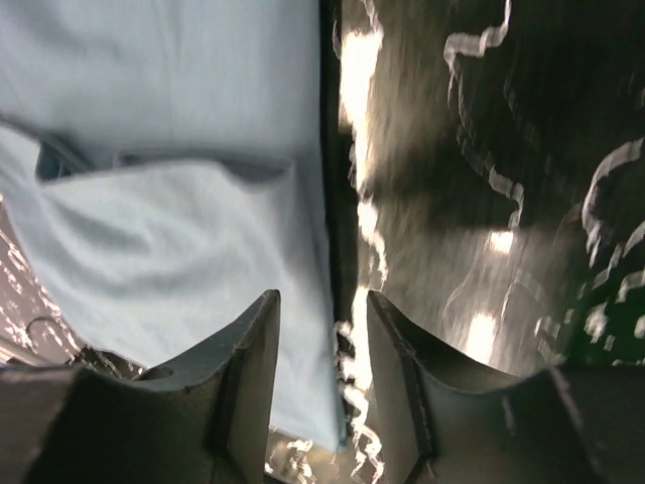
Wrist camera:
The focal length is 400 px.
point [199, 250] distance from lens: 18.6 centimetres
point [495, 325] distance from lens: 16.6 centimetres
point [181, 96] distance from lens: 16.2 centimetres
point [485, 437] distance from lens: 4.7 centimetres
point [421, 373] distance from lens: 7.3 centimetres
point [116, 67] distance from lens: 17.2 centimetres
